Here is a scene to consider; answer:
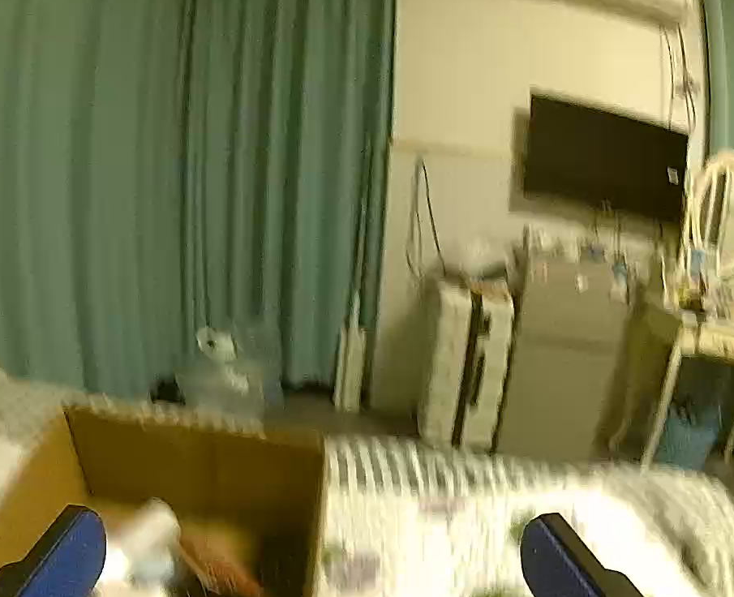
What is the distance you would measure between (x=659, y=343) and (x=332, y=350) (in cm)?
147.2

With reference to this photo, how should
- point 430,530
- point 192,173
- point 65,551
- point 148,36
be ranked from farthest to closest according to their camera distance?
point 192,173, point 148,36, point 430,530, point 65,551

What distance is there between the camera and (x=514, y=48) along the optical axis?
189.8 centimetres

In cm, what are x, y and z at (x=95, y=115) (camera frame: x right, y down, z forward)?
(-90.3, -66.3, 146.0)

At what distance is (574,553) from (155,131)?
215.7 cm

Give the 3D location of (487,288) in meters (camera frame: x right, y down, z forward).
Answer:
(0.420, -0.041, 1.711)

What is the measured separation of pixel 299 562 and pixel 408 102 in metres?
1.988

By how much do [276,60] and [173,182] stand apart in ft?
2.381

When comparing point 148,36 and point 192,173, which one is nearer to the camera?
point 148,36

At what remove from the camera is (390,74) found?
200.1cm

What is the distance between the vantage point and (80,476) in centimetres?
36.2

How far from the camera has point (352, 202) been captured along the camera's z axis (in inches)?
85.03

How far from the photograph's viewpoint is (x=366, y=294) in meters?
2.197

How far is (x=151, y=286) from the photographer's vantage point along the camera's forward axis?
1.973m

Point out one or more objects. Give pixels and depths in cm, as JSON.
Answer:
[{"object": "box", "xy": [186, 455], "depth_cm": 36.4}, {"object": "white bottle", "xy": [154, 528], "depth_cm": 33.6}]

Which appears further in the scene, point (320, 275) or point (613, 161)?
point (320, 275)

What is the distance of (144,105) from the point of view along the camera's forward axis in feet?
5.774

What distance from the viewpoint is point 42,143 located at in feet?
3.997
